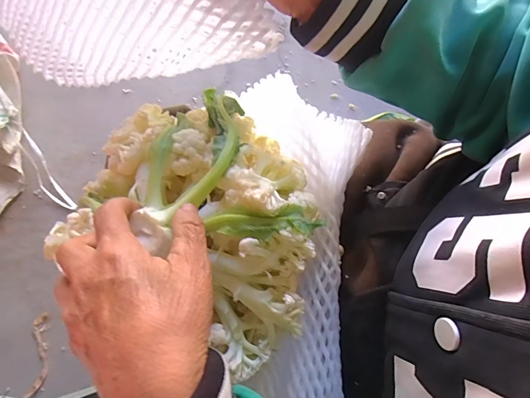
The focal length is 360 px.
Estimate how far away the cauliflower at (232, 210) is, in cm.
28.5
